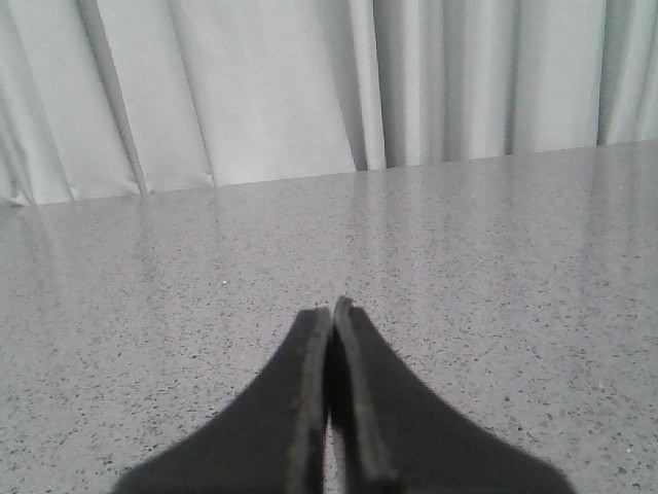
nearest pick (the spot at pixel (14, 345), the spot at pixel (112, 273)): the spot at pixel (14, 345)
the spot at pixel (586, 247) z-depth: 400 mm
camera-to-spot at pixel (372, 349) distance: 97 mm
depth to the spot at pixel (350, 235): 469 mm
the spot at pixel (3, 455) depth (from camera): 235 mm
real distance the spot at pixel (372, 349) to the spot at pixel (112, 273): 387 mm
